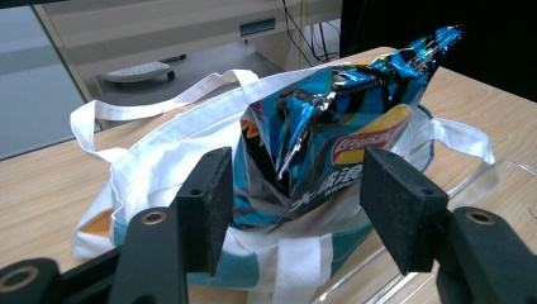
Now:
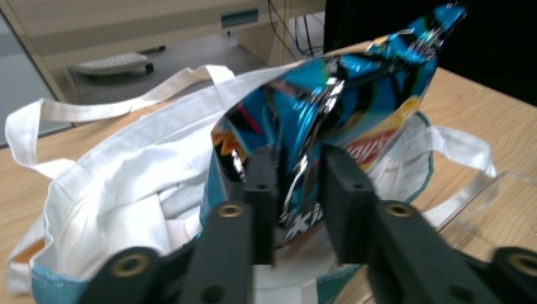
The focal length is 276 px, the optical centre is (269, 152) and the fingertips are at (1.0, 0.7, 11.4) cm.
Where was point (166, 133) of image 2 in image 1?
[199, 129]
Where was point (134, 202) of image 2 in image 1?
[172, 187]
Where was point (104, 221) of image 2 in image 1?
[151, 200]
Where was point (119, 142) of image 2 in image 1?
[160, 135]
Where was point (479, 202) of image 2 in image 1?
[479, 187]
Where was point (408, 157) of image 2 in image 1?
[413, 146]
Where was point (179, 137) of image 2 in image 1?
[209, 132]
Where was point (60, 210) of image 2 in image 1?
[119, 187]
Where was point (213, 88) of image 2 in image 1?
[240, 89]
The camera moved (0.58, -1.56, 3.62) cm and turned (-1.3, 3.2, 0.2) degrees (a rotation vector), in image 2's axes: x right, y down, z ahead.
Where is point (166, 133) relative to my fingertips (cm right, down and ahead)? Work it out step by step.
Match in image 1: (199, 129)
Lens distortion: small
Corrected for the turn = (199, 129) rotated by (1.3, -3.2, -0.2) degrees = (182, 123)
Parallax in x = 182 - 166 = 16 px
Pixels from centre = 182 - 269 = -87 px
Depth = (focal length * move right - pixels from centre * move ahead) / parallax = (276 * 0.58 - (-87) * 3.62) / 16 = (160.08 - (-314.94)) / 16 = 475.02 / 16 = 29.7 cm
Right of the camera = (x - centre x) * depth / focal length = (166 - 269) * 29.7 / 276 = -11.1 cm
Down from the camera = (y - centre y) * depth / focal length = (133 - 152) * 29.7 / 276 = -2.0 cm
From the fingertips = (right, down, depth) - fingertips = (-11.1, -2.0, 29.7) - (1.0, 0.7, 11.4) = (-12.1, -2.7, 18.3) cm
Between the fingers? no
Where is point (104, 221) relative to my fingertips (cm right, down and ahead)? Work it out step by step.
Match in image 1: (151, 200)
Lens distortion: small
Corrected for the turn = (151, 200) rotated by (1.3, -3.2, -0.2) degrees = (133, 195)
Parallax in x = 133 - 104 = 29 px
Pixels from centre = 133 - 269 = -136 px
Depth = (focal length * move right - pixels from centre * move ahead) / parallax = (276 * 0.58 - (-136) * 3.62) / 29 = (160.08 - (-492.32)) / 29 = 652.4 / 29 = 22.5 cm
Right of the camera: about -13.6 cm
Down from the camera: about 5.7 cm
From the fingertips = (right, down, depth) - fingertips = (-13.6, 5.7, 22.5) - (1.0, 0.7, 11.4) = (-14.6, 5.0, 11.1) cm
Between the fingers? no
